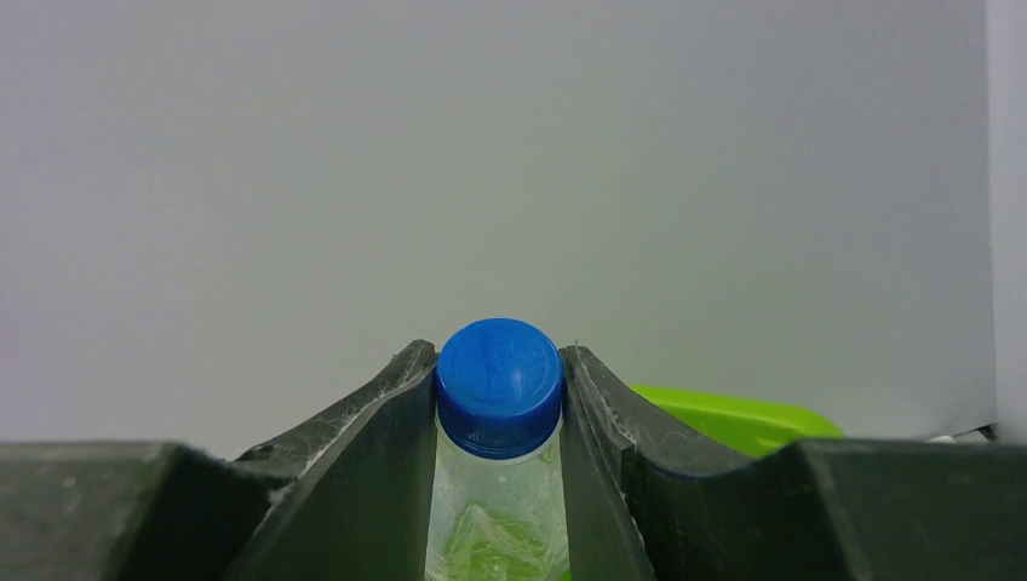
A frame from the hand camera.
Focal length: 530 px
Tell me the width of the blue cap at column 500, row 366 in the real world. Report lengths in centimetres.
2.8

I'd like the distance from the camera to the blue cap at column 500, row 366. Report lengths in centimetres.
12.2

